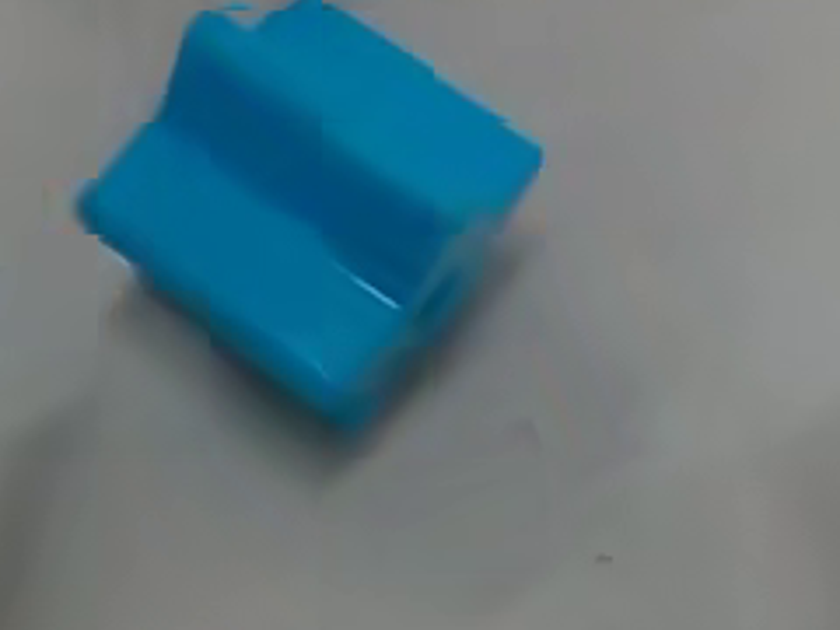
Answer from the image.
The blue block near column 316, row 197 measures 33 millimeters across.
The distance from the camera to the blue block near column 316, row 197 is 120 millimeters.
